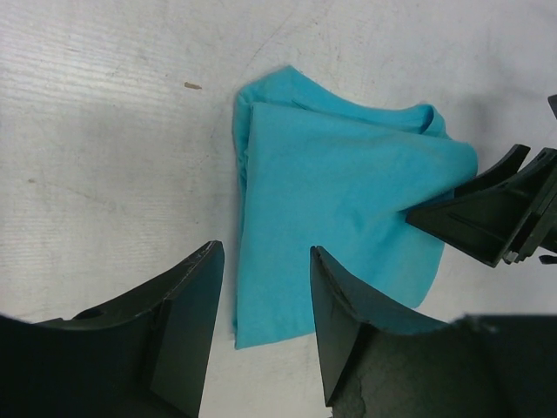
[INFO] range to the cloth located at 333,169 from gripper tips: 163 mm.
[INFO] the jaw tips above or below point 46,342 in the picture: Above.
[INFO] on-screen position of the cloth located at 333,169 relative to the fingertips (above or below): Above.
